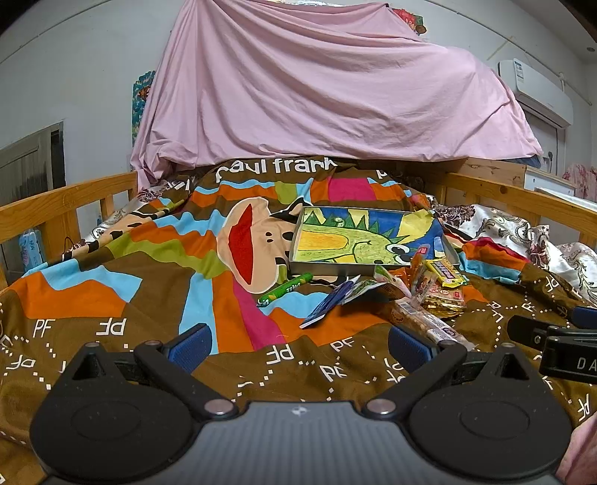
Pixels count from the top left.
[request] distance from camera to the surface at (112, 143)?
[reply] 102.9 centimeters
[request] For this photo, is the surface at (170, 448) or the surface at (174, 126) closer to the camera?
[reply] the surface at (170, 448)
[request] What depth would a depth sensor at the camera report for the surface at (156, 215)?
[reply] 60.0 centimeters
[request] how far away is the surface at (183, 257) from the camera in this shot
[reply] 47.1 centimeters
